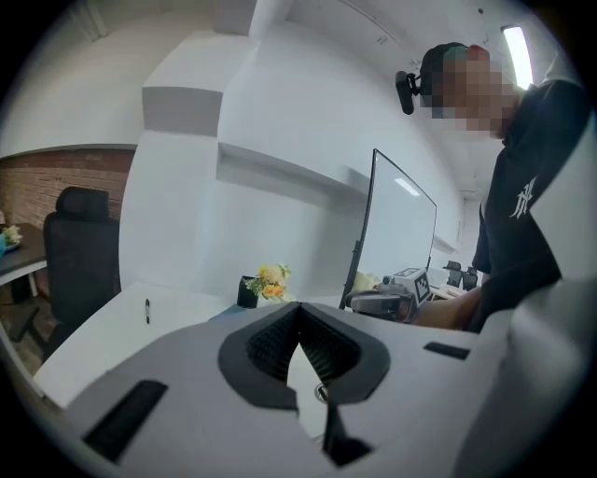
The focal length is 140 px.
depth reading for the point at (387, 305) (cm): 21.6
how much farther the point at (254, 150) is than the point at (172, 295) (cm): 14.1
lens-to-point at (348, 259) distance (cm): 109.9
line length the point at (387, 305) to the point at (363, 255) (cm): 56.0
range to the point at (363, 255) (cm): 73.8
